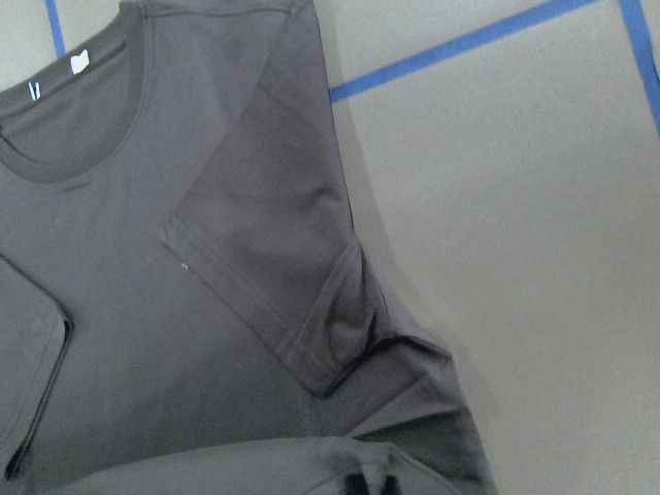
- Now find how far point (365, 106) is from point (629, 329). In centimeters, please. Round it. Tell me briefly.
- They're about 20 cm apart.
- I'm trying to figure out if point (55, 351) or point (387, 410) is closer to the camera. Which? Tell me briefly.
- point (387, 410)
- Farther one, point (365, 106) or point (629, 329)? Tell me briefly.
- The farther one is point (365, 106).
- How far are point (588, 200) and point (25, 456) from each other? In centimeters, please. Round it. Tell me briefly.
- approx 48 cm
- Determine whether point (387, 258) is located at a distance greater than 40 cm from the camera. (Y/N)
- N.
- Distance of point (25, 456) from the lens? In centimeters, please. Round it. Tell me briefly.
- Estimated at 41 cm.
